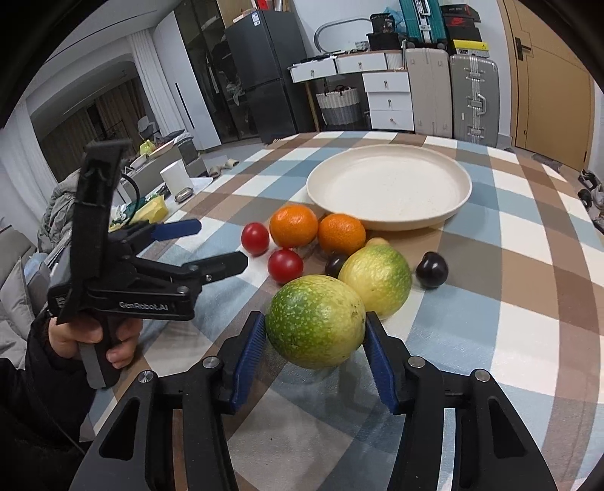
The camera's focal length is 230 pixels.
### Suppose the picture is shown in a mirror. Does the white cup at (x=176, y=178) then appear on the right?
yes

### Claim one: the green-yellow citrus fruit at (x=315, y=321) is bigger than the white cup at (x=176, y=178). Claim two: the white cup at (x=176, y=178) is bigger than the green-yellow citrus fruit at (x=315, y=321). Which claim is true, claim one or claim two?
claim two

### In a pixel editor, which arrow, left or right, would you hold to drag a marker placed on the white cup at (x=176, y=178) over to the green-yellow citrus fruit at (x=315, y=321)?
right

### In a camera coordinate system whose z axis points into the scene, would the green-yellow citrus fruit at (x=315, y=321) sit at a higher z than the white cup at (x=176, y=178)?
no

### For the sentence 'the white cup at (x=176, y=178) is ___ than the green-yellow citrus fruit at (x=315, y=321)', which word would give a wrong statement, smaller or bigger?
smaller

